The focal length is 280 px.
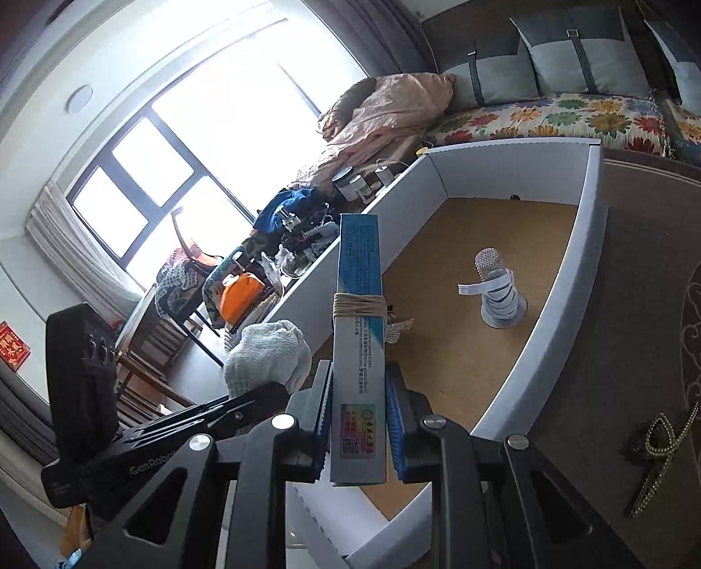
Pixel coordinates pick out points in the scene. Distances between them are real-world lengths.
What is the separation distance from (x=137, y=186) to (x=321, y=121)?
86.33 inches

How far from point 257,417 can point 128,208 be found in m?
3.149

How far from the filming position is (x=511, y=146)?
0.309m

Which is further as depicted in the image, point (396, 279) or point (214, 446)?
point (396, 279)

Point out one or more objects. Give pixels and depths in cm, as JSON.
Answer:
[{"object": "glove", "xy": [265, 356], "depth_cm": 16.9}, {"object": "blue-and-white cream carton", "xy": [359, 322], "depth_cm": 12.1}, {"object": "strap-wrapped roll", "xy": [500, 292], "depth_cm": 23.9}]

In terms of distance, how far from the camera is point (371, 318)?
12.2 cm

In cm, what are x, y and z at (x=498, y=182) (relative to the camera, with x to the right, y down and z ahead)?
(23.7, -16.9, 37.7)

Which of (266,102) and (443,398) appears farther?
(266,102)

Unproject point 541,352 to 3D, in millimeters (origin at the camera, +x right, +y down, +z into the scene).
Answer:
(111, 39, 129)

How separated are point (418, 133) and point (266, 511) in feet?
4.305

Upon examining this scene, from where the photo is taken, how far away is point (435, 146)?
3.360ft

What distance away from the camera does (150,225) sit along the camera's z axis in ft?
7.594

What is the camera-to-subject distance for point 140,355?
2329mm

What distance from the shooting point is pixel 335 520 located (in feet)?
0.471

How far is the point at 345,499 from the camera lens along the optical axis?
0.189m

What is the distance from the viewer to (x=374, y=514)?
18.5 centimetres

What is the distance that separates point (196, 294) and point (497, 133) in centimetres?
179.9

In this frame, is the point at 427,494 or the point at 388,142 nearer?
the point at 427,494
